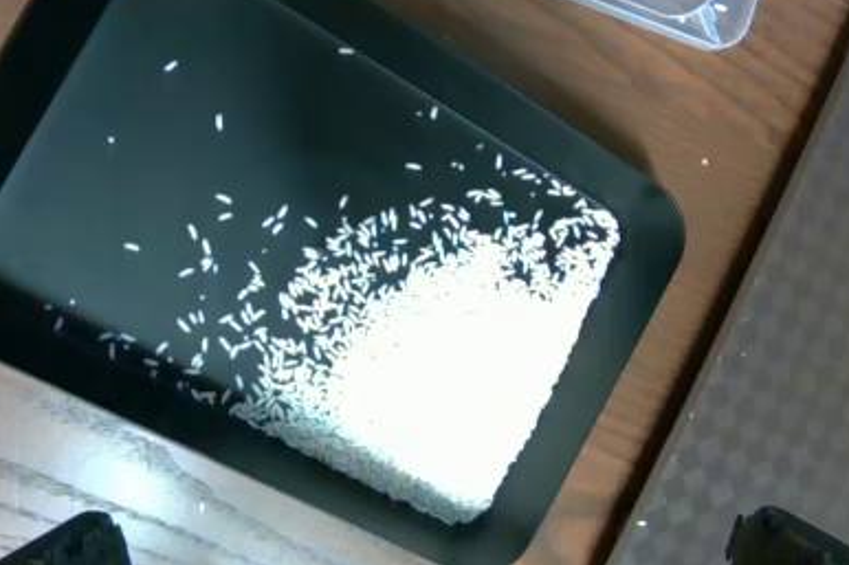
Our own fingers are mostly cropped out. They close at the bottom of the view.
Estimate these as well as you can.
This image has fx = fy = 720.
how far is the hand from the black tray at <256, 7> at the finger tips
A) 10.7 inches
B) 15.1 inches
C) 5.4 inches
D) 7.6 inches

A) 10.7 inches

